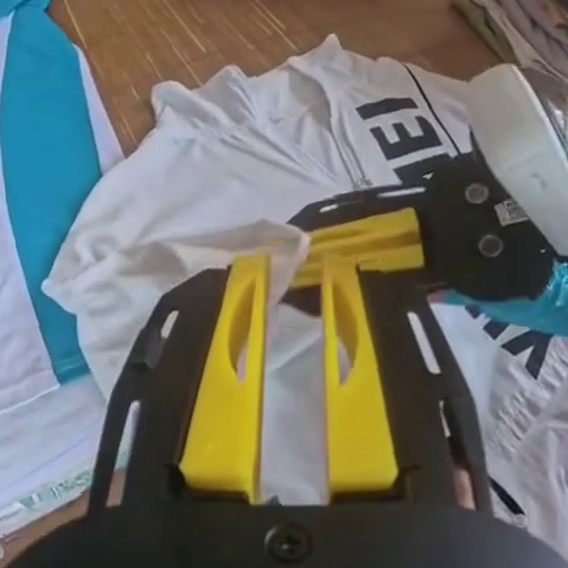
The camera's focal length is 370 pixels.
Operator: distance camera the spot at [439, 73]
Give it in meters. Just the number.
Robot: 0.449
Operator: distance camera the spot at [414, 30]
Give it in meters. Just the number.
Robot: 0.471
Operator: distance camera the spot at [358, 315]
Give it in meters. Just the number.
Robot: 0.094
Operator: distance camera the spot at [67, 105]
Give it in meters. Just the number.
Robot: 0.338
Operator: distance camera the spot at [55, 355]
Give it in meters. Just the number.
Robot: 0.277
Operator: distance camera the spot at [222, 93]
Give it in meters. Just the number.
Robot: 0.349
